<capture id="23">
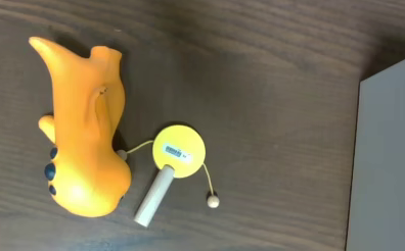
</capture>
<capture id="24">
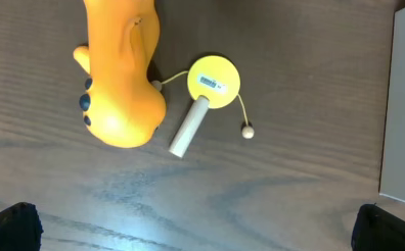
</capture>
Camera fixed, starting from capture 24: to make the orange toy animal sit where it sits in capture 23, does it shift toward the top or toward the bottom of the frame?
toward the bottom
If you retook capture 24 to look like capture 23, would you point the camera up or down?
up
